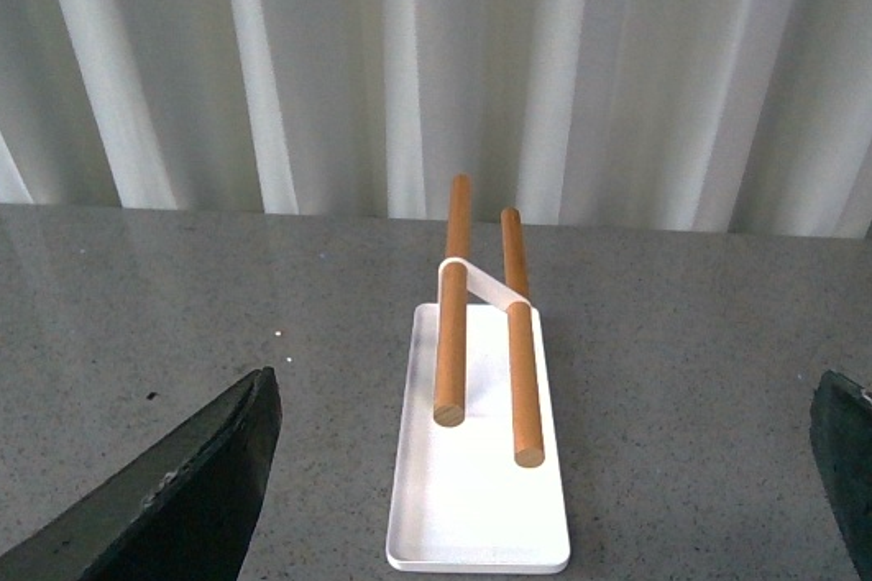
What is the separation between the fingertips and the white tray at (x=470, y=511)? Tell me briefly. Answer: The straight-line distance between the gripper tips and the white tray at (x=470, y=511) is 328 millimetres.
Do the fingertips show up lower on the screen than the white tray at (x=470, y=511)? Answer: No.
